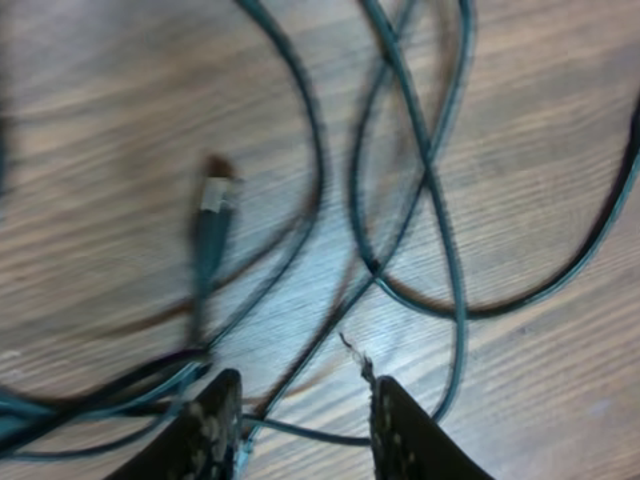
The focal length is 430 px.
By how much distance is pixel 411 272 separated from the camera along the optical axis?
7.63 inches

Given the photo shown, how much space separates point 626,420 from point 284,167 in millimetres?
269

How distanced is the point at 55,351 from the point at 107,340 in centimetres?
2.2

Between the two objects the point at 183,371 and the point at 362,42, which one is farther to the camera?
the point at 183,371

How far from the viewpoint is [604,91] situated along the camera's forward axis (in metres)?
0.17

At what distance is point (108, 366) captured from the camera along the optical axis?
190 mm

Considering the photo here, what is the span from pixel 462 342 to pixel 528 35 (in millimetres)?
139

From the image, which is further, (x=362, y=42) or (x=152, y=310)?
(x=152, y=310)

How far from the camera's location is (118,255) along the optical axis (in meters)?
0.17

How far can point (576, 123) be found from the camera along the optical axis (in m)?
0.17

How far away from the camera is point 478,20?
0.15m

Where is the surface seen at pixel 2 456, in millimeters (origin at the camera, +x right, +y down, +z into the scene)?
(-151, 103, 201)

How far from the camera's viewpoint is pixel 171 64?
0.464 ft

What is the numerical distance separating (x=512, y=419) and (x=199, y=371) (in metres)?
0.18

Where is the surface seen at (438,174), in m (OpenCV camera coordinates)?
(0.047, -0.026, 0.174)

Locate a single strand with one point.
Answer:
(326, 332)

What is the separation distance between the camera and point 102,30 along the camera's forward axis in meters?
0.13
